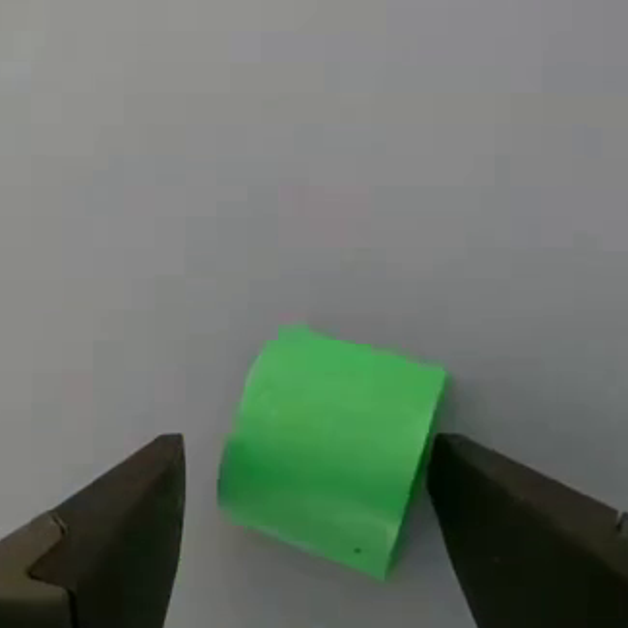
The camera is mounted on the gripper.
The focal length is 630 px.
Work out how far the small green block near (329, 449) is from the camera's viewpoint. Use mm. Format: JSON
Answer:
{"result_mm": 96}
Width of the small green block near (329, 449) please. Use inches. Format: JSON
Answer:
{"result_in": 1.2}
